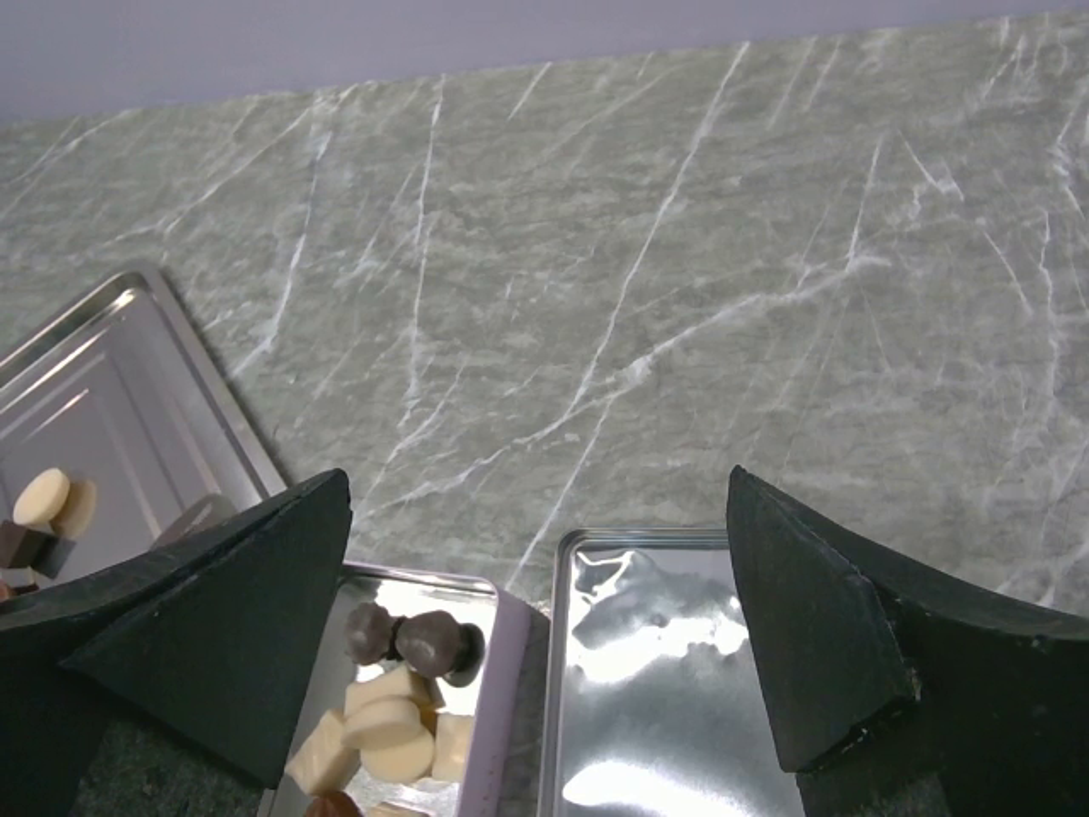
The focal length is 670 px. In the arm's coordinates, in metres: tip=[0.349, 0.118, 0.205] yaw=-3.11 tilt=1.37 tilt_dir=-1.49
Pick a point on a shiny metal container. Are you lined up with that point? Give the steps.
Shiny metal container: pixel (655, 722)
Going straight down, the gripper lands at: (662, 633)
Error right in the image ≈ -0.005 m
Error up in the image ≈ -0.038 m
Image right, in the arm's axes = (cos(yaw), sin(yaw)) = (cos(-3.11), sin(-3.11)) = (-1.000, -0.032)
Image up, in the arm's axes = (-sin(yaw), cos(yaw)) = (0.032, -1.000)
Move = error right × image right + error up × image up = -0.005 × (-1.000, -0.032) + (-0.038) × (0.032, -1.000) = (0.004, 0.038) m
Target = tip + move = (0.349, 0.118) + (0.004, 0.038) = (0.353, 0.156) m
Distance to move = √(0.004² + 0.038²) = 0.038 m
Lined up (within 0.02 m)? 0.038 ≥ 0.02, so no
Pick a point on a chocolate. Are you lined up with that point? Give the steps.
Chocolate: pixel (21, 543)
Going straight down, the gripper lands at: (662, 633)
Error right in the image ≈ -0.397 m
Error up in the image ≈ 0.066 m
Image right, in the arm's axes = (cos(yaw), sin(yaw)) = (cos(-3.11), sin(-3.11)) = (-1.000, -0.032)
Image up, in the arm's axes = (-sin(yaw), cos(yaw)) = (0.032, -1.000)
Move = error right × image right + error up × image up = -0.397 × (-1.000, -0.032) + 0.066 × (0.032, -1.000) = (0.399, -0.053) m
Target = tip + move = (0.349, 0.118) + (0.399, -0.053) = (0.748, 0.065) m
Distance to move = √(0.399² + (-0.053)²) = 0.403 m
Lined up (within 0.02 m)? 0.403 ≥ 0.02, so no
